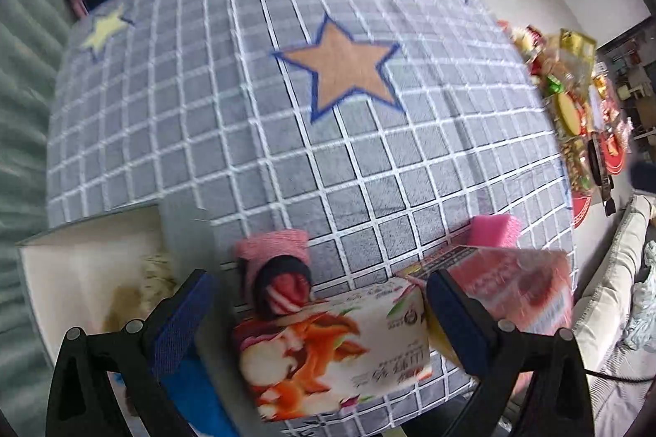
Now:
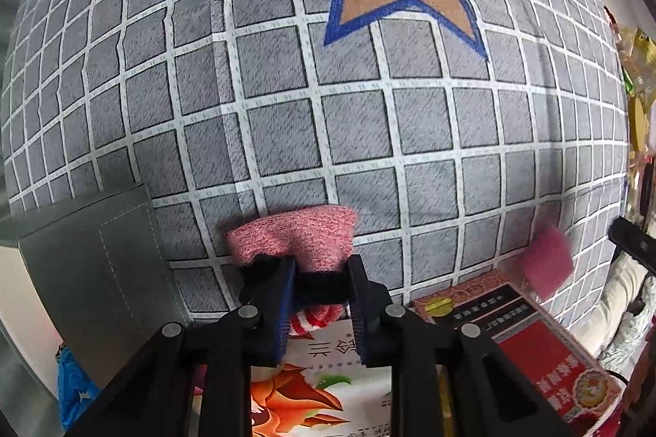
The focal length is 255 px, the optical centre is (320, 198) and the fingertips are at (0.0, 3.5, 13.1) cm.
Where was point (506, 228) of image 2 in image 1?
[447, 212]
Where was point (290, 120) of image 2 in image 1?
[297, 166]
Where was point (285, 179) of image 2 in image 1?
[298, 199]
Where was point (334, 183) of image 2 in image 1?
[326, 198]
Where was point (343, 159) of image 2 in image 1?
[329, 184]
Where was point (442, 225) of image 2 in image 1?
[396, 215]
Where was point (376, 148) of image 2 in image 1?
[346, 175]
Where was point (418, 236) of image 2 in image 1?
[382, 224]
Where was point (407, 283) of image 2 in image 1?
[385, 258]
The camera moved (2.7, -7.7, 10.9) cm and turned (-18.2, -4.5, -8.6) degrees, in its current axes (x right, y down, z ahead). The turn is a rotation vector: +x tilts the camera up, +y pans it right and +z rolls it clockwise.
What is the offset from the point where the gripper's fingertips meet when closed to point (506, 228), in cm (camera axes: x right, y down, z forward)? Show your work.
In image 1: (447, 212)
Lens distortion: significant, but it mostly cancels in the depth
With the camera's turn undone = (447, 212) rotated by (18.2, 4.5, 8.6) degrees = (479, 151)
Shift in y = 151 - 228 = -77 px
Pixels from centre = 151 - 198 = -47 px
Depth = (focal length * move down - pixels from centre * move ahead) / shift = (255 * (-7.7) - (-47) * 10.9) / (-77) = (-1963.5 - (-512.3)) / (-77) = -1451.2 / (-77) = 18.8 cm
Right of the camera ~ 17.2 cm
Down from the camera ~ 2.7 cm
Offset = (right, down, depth) - fingertips = (17.2, 2.7, 18.8) - (0.0, 3.5, 13.1) = (17.2, -0.8, 5.7) cm
Would the fingertips close on that exact spot? no
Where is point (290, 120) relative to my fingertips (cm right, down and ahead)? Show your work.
In image 1: (297, 166)
Lens distortion: small
With the camera's turn undone = (297, 166) rotated by (18.2, 4.5, 8.6) degrees = (328, 76)
Shift in y = 76 - 120 = -44 px
Pixels from centre = 76 - 198 = -122 px
Depth = (focal length * move down - pixels from centre * move ahead) / shift = (255 * (-7.7) - (-122) * 10.9) / (-44) = (-1963.5 - (-1329.8)) / (-44) = -633.7 / (-44) = 14.4 cm
Right of the camera ~ -1.7 cm
Down from the camera ~ -4.6 cm
Offset = (right, down, depth) - fingertips = (-1.7, -4.6, 14.4) - (0.0, 3.5, 13.1) = (-1.7, -8.1, 1.3) cm
Would the fingertips close on that exact spot? no
